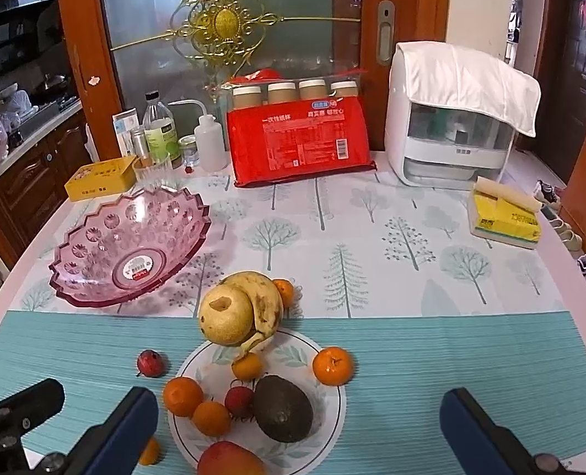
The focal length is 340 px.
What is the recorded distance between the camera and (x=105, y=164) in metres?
0.745

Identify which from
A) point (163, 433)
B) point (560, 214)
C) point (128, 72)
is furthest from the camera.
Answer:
point (560, 214)

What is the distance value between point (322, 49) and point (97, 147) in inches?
26.29

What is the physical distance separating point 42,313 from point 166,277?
280 mm

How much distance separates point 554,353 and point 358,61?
27.79 inches

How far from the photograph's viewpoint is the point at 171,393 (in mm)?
315

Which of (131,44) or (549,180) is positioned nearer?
(131,44)

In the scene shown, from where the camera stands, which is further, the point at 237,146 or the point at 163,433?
the point at 237,146

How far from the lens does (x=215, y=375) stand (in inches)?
14.49

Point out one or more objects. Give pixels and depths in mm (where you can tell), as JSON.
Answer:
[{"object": "white plate", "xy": [326, 436], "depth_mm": 307}, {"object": "pink glass fruit bowl", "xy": [130, 246]}, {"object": "red apple", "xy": [232, 474], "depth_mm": 229}, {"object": "avocado", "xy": [284, 408], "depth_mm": 289}]

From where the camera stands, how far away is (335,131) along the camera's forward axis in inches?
25.83

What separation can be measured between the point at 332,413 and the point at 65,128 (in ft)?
6.458

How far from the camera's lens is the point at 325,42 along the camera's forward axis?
692 mm

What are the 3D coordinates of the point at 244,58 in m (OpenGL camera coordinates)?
(-0.113, 0.427, -0.708)

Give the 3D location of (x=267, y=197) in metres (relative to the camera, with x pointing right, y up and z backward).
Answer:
(-0.050, 0.077, -0.650)

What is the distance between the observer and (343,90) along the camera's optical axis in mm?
645

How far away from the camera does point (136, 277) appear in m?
0.496

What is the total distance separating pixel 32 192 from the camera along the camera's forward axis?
50.99 inches
